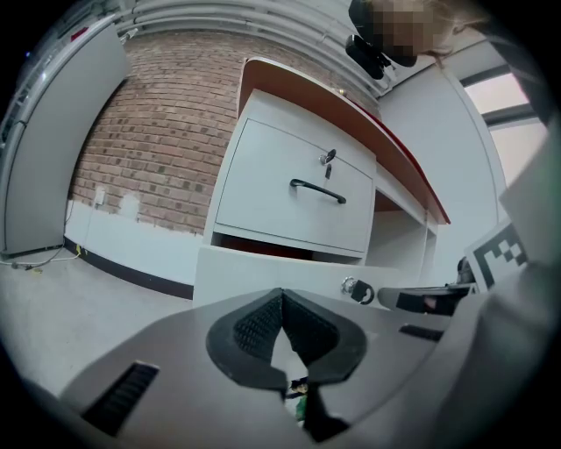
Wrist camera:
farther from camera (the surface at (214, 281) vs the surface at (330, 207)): the surface at (330, 207)
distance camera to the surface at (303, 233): 21.2 centimeters
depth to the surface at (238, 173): 17.8 centimeters
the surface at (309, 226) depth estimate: 21.6 centimeters
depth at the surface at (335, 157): 23.2 centimeters
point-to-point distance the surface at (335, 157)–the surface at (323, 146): 3.2 centimeters
